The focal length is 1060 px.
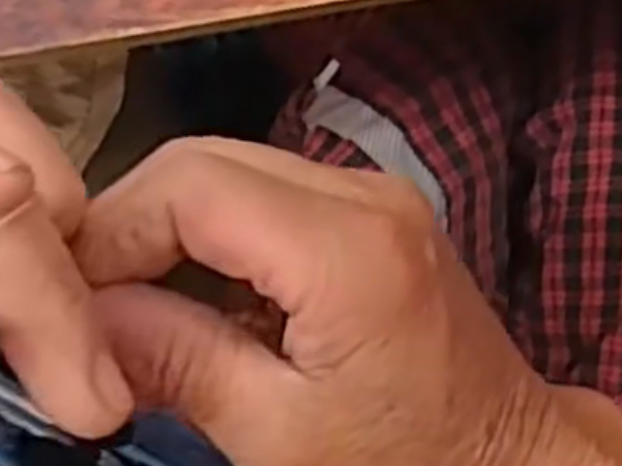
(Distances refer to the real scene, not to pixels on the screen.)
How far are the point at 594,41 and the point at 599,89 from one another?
0.117ft

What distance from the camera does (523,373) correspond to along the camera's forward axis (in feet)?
0.84

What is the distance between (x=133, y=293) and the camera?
247 millimetres

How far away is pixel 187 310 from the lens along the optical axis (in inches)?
9.77

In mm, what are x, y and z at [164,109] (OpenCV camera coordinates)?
(-118, -106, 942)

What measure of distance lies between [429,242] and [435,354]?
2.5cm

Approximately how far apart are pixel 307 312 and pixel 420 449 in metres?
0.04

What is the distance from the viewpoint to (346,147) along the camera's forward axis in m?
0.56

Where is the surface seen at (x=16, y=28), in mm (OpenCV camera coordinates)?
(-91, -66, 363)

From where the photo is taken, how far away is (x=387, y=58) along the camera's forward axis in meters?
0.57

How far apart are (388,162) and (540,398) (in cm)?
29.0

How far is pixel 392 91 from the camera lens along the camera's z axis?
56.1 cm

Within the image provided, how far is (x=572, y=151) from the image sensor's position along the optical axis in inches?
21.69

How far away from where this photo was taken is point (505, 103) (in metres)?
0.58

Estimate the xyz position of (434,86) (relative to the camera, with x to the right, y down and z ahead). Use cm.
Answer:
(6.6, -7.8, 56.2)

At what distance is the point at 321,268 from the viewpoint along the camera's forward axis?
0.23m
